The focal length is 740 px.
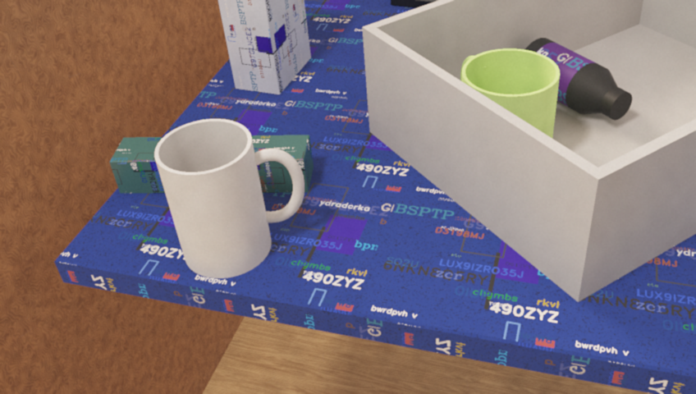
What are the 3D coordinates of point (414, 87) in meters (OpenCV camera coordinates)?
(0.060, -0.099, 0.668)

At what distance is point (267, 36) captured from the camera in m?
0.813

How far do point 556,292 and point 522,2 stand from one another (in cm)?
35.1

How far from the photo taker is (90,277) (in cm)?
66.3

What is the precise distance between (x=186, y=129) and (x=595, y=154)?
0.387 m

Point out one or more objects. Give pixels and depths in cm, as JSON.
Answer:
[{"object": "mug", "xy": [221, 196], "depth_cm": 57.6}, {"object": "bottle", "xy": [583, 82], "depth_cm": 73.9}]

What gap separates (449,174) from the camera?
2.209 feet

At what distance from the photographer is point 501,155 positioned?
0.590m

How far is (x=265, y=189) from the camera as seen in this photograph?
71.2 cm

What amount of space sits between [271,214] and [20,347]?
0.467 meters

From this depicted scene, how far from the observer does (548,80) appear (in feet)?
2.262

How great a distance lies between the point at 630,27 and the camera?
91.2 cm

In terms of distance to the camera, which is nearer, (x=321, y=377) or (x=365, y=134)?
(x=365, y=134)

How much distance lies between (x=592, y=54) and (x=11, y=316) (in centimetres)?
75.8

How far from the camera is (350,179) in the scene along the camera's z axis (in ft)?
2.368

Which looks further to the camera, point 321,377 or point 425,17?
point 321,377

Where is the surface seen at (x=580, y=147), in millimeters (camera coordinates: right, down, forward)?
(228, -49, 728)

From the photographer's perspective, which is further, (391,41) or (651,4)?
(651,4)
